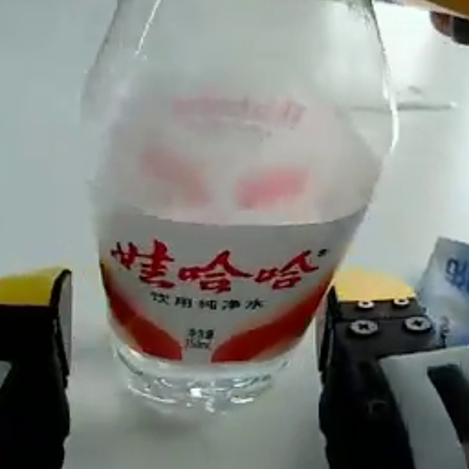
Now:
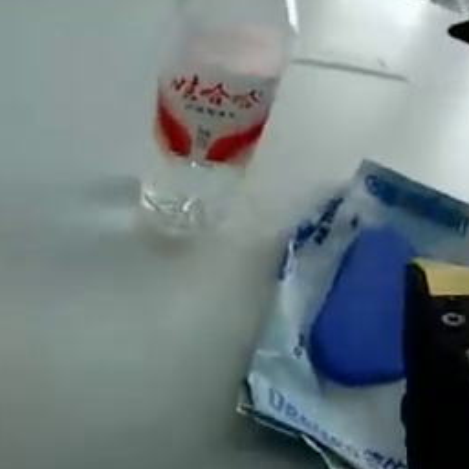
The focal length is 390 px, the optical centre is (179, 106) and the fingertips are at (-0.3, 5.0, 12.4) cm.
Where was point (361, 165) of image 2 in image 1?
[437, 247]
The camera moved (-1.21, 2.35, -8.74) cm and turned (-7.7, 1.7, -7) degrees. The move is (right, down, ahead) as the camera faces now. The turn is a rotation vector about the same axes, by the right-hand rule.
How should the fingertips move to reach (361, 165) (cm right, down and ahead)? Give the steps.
Same point in image 1: (437, 247)
Lens distortion: too large to triangulate
Depth by eye ≈ 26.4 cm
Right of the camera ≈ 13.5 cm
Down from the camera ≈ 4.4 cm
Offset = (right, down, depth) − fingertips = (13.5, 4.4, 26.4) − (-0.3, 5.0, 12.4) = (13.8, -0.6, 14.0) cm
Between the fingers? no
